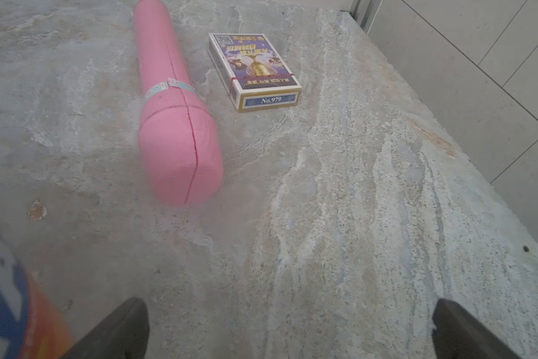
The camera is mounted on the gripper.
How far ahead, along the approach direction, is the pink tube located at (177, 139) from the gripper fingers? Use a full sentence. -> In the gripper's forward direction, the gap from the tips to the pink tube located at (177, 139) measures 7.8cm.
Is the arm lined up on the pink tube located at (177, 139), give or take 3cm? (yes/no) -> no
